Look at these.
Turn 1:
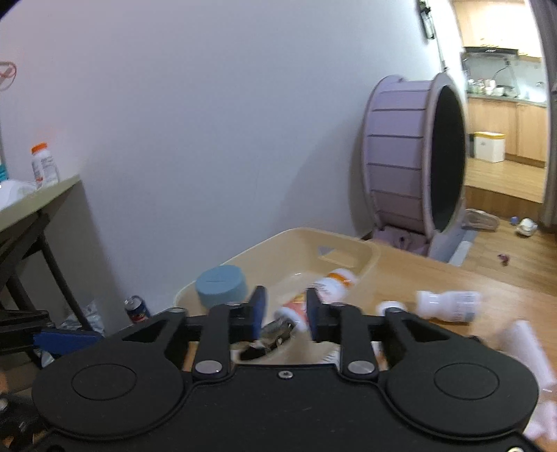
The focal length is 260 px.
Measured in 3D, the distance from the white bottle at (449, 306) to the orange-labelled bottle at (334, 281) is 0.129 metres.
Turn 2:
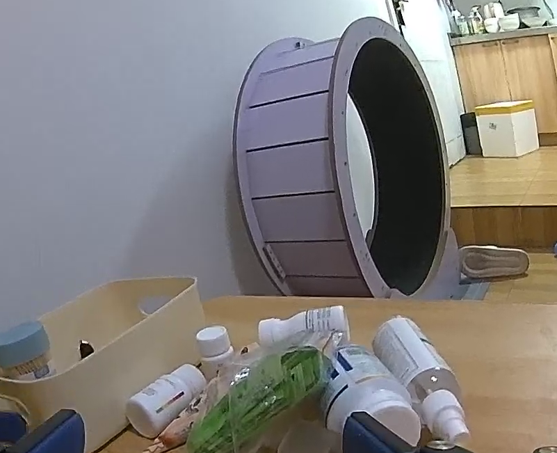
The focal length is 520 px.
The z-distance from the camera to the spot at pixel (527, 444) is 0.255 metres.
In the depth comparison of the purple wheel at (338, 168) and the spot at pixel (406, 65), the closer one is the purple wheel at (338, 168).
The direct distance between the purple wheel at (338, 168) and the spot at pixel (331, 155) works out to 0.029 metres.
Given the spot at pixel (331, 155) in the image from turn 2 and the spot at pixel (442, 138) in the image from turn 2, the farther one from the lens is the spot at pixel (442, 138) in the image from turn 2.
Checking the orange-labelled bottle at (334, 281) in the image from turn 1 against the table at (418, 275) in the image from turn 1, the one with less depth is the orange-labelled bottle.
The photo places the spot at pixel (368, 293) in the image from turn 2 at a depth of 1.216 metres.
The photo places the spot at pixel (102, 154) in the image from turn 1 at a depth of 0.535 metres.
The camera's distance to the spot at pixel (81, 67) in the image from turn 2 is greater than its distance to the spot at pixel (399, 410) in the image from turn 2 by 0.787 metres.
